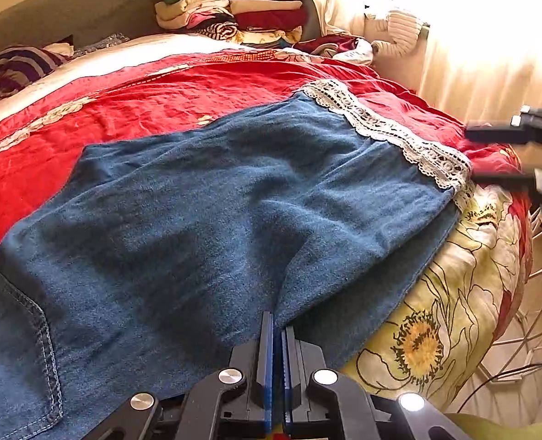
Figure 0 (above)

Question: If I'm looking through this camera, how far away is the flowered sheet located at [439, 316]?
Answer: 14.7cm.

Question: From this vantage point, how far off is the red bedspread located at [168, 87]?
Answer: 38.3cm.

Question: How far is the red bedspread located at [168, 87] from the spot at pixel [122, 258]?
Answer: 34.9cm.

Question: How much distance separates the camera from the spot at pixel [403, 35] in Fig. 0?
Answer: 123.5cm.

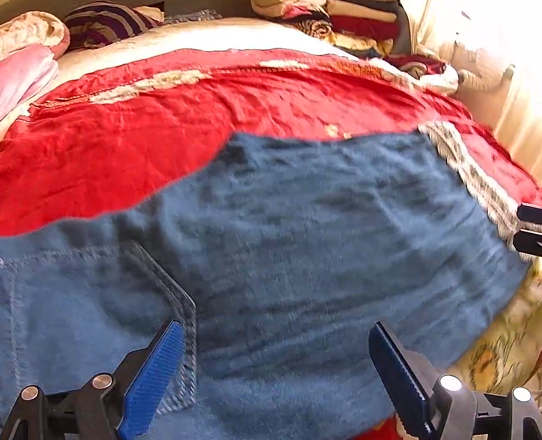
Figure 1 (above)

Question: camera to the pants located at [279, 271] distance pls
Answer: 16.3cm.

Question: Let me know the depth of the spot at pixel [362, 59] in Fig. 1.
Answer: 151.3cm.

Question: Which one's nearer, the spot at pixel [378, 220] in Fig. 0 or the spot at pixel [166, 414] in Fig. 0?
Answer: The spot at pixel [166, 414] in Fig. 0.

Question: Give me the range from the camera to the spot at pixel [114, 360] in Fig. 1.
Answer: 10.6cm.

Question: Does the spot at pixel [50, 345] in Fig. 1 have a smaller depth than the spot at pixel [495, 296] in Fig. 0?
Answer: Yes.

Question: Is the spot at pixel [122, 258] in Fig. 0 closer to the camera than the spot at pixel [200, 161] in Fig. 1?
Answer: Yes.

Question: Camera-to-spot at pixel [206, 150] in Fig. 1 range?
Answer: 25.8cm.

